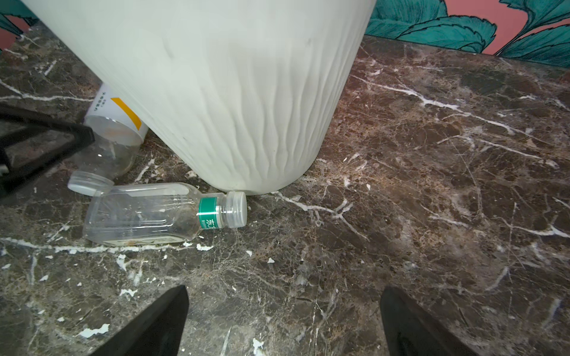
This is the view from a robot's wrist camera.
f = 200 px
Question: Distance of the green-labelled bottle from the lens? Answer "NOT_FOUND" if you can't see it.
Answer: About 21.1 cm

Question: When you look at this photo, can you tell me which of the two, the marble tabletop at x=432, y=190 or the spot at pixel x=82, y=46, is positioned farther away from the camera that took it? Answer "NOT_FOUND" if you can't see it.
Answer: The marble tabletop at x=432, y=190

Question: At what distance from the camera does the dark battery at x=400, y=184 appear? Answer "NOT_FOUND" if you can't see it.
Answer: NOT_FOUND

Question: From the camera, how far is the ribbed bin at x=215, y=92? Answer "NOT_FOUND" if you can't see it.
Answer: About 11.0 cm

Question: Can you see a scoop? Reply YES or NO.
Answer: NO

